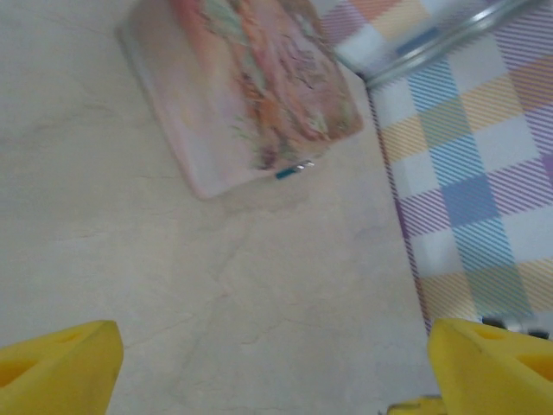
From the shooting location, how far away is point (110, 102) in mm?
271

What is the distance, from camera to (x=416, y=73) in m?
0.761

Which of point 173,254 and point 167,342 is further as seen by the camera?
point 173,254

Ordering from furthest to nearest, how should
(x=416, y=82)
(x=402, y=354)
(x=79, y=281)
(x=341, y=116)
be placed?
(x=416, y=82), (x=402, y=354), (x=341, y=116), (x=79, y=281)

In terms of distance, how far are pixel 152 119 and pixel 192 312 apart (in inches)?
6.67

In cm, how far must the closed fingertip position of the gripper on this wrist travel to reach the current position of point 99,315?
17.6

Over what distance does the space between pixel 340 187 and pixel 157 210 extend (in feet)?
1.083

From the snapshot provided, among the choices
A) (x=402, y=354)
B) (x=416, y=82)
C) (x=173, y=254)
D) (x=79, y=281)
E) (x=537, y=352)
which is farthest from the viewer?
(x=416, y=82)

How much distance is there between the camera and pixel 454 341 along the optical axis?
0.266 ft

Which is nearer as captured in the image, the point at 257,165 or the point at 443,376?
the point at 443,376

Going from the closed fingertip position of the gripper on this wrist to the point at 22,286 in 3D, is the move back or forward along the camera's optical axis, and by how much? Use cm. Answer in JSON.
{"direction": "forward", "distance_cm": 10.3}

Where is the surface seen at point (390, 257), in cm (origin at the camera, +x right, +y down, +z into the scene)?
(21.2, 8.7, 60.4)

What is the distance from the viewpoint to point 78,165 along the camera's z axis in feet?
0.784

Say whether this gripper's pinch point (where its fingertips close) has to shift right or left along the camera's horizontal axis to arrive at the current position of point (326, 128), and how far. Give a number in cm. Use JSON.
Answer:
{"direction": "right", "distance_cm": 5.7}

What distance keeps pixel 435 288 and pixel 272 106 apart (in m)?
0.592

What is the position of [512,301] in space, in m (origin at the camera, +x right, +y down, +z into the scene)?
(0.443, 0.170, 0.616)

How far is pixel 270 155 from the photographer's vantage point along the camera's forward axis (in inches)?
10.48

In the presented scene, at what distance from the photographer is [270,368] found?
320 mm

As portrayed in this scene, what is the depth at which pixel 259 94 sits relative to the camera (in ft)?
0.915

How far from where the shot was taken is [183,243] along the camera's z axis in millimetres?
287

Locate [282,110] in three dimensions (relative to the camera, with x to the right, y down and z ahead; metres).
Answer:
(0.010, -0.087, 0.302)

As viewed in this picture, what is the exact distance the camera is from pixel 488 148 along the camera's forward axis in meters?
0.660

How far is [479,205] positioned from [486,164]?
81mm

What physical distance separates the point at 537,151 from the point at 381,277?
37.5 centimetres

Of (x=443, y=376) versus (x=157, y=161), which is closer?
(x=443, y=376)

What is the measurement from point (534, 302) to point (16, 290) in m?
0.744

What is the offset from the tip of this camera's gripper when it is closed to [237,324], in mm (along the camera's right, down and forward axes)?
(-32, 69, 213)
